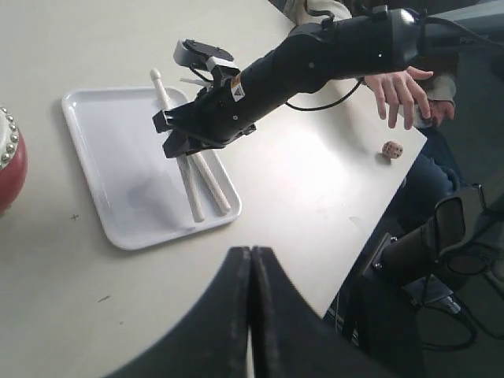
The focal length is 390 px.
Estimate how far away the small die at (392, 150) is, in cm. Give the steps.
Actual size ≈ 3.6 cm
Opposite edges: (382, 150), (402, 150)
Size in pixels = 402 − 382 = 20 px
Distance = focal length × actual size ÷ size in pixels = 390 × 3.6 ÷ 20 = 70.2 cm
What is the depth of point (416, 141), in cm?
80.7
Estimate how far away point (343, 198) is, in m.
0.64
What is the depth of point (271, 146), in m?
0.64
